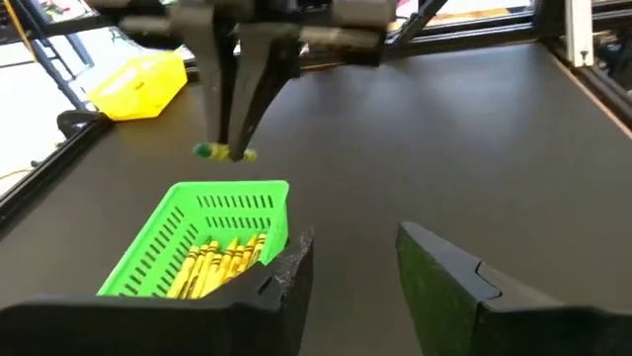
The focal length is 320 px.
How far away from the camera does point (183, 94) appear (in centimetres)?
58.4

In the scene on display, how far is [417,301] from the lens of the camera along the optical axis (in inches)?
3.34

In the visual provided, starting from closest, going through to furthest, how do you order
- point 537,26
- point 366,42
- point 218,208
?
point 366,42, point 218,208, point 537,26

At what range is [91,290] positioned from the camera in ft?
0.95

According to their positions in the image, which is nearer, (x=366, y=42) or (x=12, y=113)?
(x=366, y=42)

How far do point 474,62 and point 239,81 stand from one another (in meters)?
0.43

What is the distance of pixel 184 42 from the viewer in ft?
0.63

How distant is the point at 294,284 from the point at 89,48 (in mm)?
4060

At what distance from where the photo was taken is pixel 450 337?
0.07 metres

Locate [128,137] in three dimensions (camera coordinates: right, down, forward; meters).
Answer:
(-0.297, -0.067, 0.497)

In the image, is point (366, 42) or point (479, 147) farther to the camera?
point (479, 147)

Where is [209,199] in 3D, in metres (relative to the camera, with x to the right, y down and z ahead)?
(-0.099, 0.017, 0.291)

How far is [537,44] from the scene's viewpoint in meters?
0.49

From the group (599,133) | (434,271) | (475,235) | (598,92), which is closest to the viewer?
(434,271)

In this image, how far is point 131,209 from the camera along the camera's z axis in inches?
14.48

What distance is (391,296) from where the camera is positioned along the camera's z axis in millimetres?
239

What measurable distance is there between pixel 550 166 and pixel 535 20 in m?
0.33

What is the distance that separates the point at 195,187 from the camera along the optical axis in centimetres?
28.7

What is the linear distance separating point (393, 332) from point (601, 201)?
0.21 m

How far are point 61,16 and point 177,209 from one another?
2.35 metres

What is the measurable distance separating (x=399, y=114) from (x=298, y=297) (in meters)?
0.37

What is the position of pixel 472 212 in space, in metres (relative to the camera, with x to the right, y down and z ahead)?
(0.136, 0.027, 0.282)

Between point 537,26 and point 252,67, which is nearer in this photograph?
point 252,67
